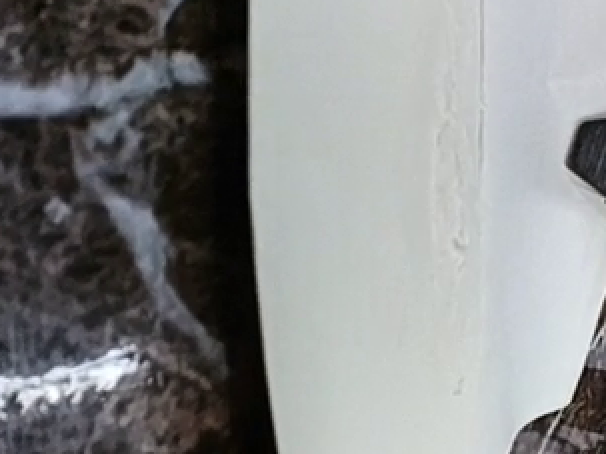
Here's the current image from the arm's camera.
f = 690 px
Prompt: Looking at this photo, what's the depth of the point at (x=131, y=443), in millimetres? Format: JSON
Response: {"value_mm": 76}

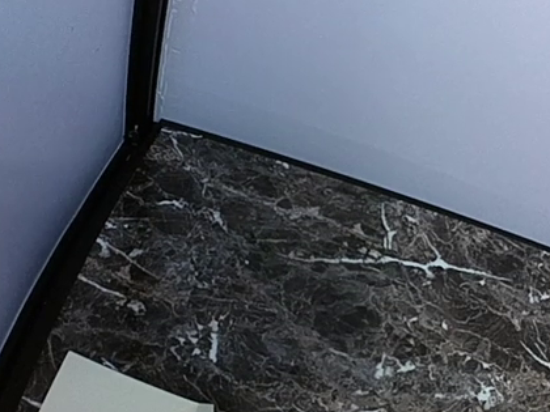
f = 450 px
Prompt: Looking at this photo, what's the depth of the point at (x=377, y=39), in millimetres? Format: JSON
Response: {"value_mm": 445}

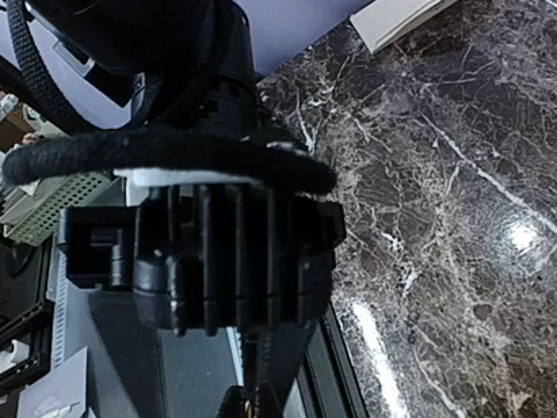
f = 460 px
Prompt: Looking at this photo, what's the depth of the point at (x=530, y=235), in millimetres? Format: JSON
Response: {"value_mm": 374}

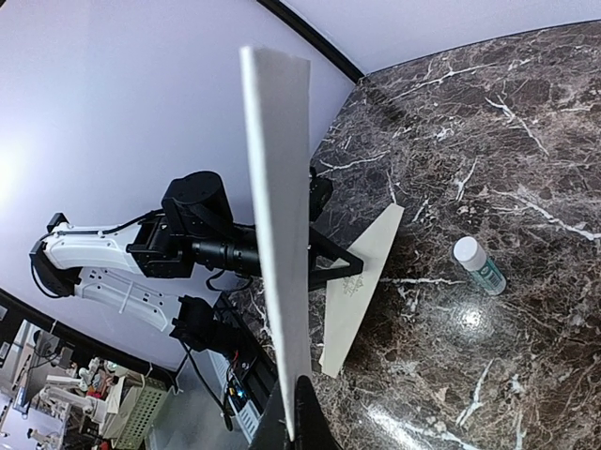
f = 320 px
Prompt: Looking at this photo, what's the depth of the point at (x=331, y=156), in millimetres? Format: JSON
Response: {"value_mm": 728}

